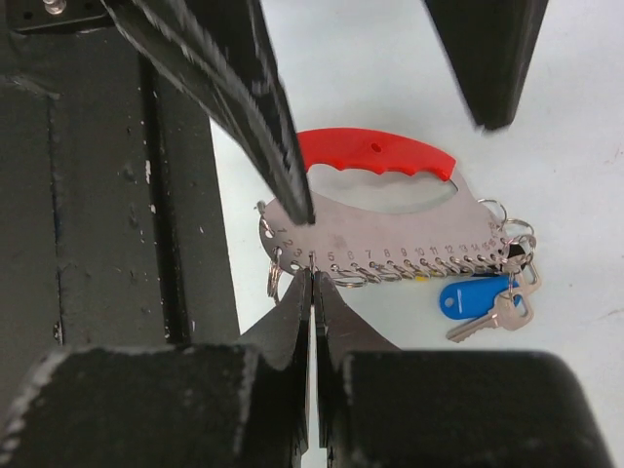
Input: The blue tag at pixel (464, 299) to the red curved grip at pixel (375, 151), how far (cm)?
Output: 10.0
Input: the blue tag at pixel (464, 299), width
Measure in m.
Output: 0.022
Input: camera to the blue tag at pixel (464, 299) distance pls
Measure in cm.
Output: 22.2
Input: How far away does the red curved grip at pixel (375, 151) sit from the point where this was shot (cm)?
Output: 21.1
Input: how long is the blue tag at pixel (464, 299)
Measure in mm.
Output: 33
